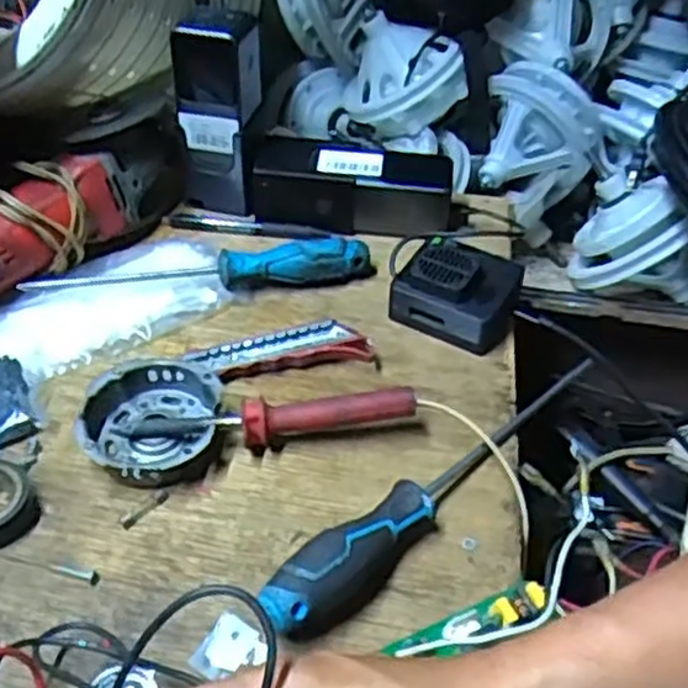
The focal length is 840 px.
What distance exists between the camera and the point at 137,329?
0.60 meters

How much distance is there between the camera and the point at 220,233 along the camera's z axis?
676 mm

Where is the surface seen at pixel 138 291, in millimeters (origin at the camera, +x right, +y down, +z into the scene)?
(-149, -38, 608)

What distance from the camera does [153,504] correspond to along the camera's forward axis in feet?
1.64

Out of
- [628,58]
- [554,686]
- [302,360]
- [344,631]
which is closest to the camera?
[554,686]

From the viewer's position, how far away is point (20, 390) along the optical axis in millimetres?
545

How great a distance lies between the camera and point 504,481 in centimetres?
51.9

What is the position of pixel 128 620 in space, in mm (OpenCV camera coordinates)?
(-113, 144, 452)

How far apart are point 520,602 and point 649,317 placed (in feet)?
1.16

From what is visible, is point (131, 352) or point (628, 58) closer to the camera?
point (131, 352)

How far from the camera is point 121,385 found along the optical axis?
0.54m

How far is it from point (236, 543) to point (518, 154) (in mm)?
548

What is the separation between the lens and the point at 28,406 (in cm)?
53.7

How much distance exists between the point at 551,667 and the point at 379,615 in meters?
0.16

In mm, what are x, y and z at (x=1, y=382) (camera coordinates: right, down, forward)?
(-221, 24, 545)

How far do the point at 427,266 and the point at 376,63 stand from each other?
349 mm

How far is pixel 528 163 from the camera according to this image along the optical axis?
868 millimetres

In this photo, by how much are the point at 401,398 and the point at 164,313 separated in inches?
7.58

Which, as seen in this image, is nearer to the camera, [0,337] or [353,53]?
[0,337]

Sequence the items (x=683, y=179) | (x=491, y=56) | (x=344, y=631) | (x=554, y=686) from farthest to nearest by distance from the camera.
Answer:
(x=491, y=56)
(x=683, y=179)
(x=344, y=631)
(x=554, y=686)

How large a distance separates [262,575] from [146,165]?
34.1cm

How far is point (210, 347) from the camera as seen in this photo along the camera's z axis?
0.59 metres

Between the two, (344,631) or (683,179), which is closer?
(344,631)
